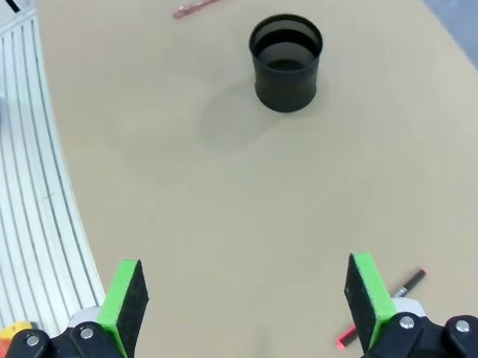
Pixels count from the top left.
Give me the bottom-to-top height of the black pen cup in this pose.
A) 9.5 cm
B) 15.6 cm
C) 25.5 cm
A)

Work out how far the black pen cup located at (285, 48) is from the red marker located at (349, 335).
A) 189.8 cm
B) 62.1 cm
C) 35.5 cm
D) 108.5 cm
C)

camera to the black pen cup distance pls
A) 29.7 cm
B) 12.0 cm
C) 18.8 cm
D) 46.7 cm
D)

